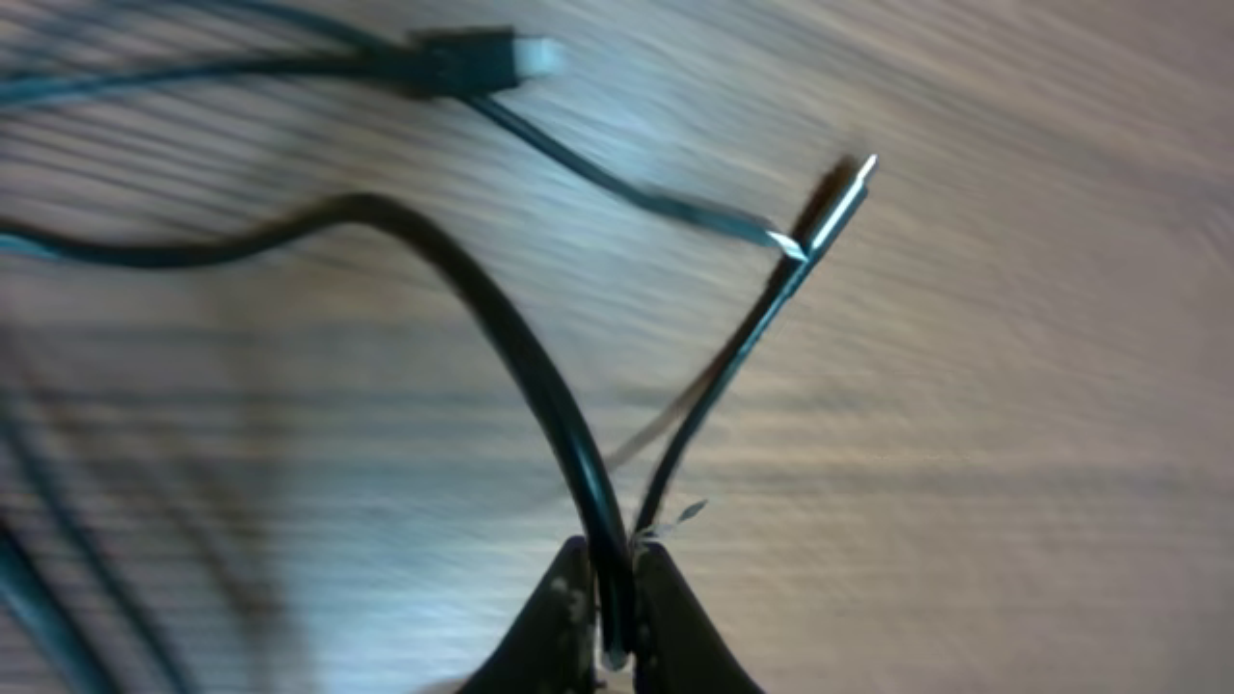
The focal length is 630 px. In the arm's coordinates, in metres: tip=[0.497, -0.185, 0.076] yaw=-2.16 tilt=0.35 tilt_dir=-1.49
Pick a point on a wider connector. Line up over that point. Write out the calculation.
Wider connector: at (482, 56)
Going straight down, the gripper lands at: (535, 402)
Offset right in the image ~ -0.011 m
Offset up in the image ~ 0.087 m
Image right, in the arm's axes = (cos(yaw), sin(yaw)) = (cos(-2.16), sin(-2.16)) = (-0.556, -0.831)
Image up, in the arm's axes = (-sin(yaw), cos(yaw)) = (0.831, -0.556)
Move = offset right * image right + offset up * image up = -0.011 * (-0.556, -0.831) + 0.087 * (0.831, -0.556) = (0.078, -0.039) m
New position = tip + move = (0.497, -0.185) + (0.078, -0.039) = (0.575, -0.224) m
Distance to move = sqrt(0.078**2 + (-0.039)**2) = 0.087 m
Lined up to begin with (within 0.02 m)? 0.087 >= 0.02, so no
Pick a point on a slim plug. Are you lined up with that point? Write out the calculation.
Slim plug: at (845, 201)
Going straight down, the gripper lands at: (535, 402)
Offset right in the image ~ 0.089 m
Offset up in the image ~ 0.054 m
Image right, in the arm's axes = (cos(yaw), sin(yaw)) = (cos(-2.16), sin(-2.16)) = (-0.556, -0.831)
Image up, in the arm's axes = (-sin(yaw), cos(yaw)) = (0.831, -0.556)
Move = offset right * image right + offset up * image up = 0.089 * (-0.556, -0.831) + 0.054 * (0.831, -0.556) = (-0.005, -0.104) m
New position = tip + move = (0.497, -0.185) + (-0.005, -0.104) = (0.492, -0.289) m
Distance to move = sqrt((-0.005)**2 + (-0.104)**2) = 0.104 m
Lined up (within 0.02 m)? 0.104 >= 0.02, so no
